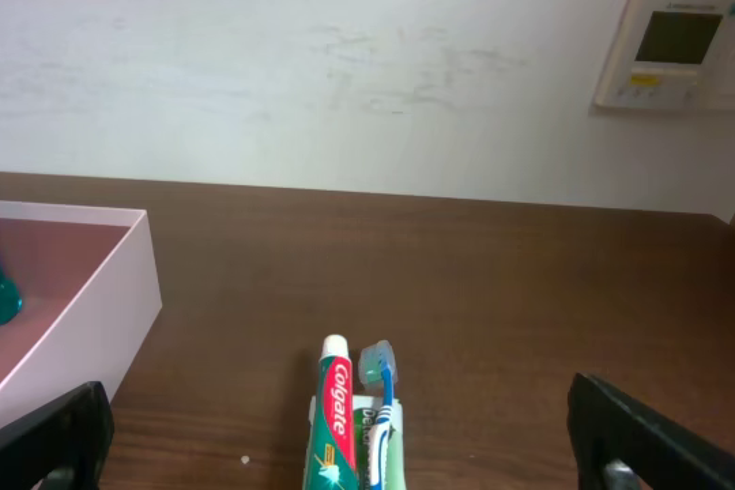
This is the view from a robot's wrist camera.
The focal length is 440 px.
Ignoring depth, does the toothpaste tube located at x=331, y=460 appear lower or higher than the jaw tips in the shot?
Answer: lower
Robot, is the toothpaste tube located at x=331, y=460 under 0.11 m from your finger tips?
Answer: no
